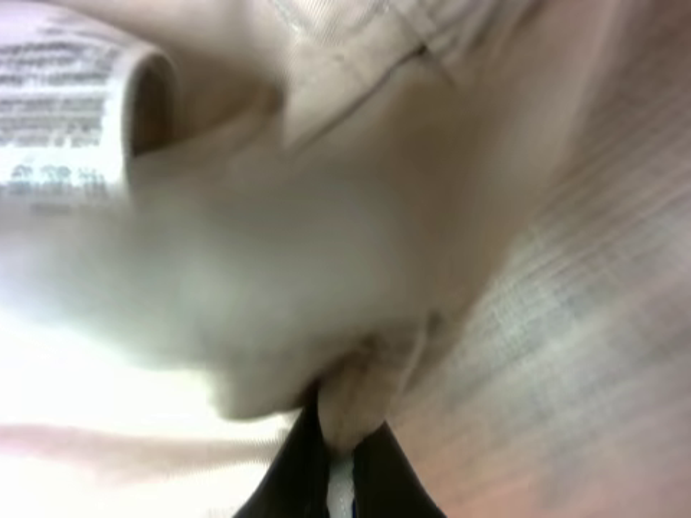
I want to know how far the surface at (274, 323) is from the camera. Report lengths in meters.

0.109

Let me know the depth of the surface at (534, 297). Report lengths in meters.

0.099

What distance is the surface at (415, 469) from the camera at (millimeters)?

131

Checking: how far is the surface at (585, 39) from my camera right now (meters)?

0.076

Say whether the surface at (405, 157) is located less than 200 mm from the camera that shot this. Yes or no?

Yes.

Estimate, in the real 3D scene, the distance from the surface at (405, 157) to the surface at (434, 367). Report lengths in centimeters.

5.2

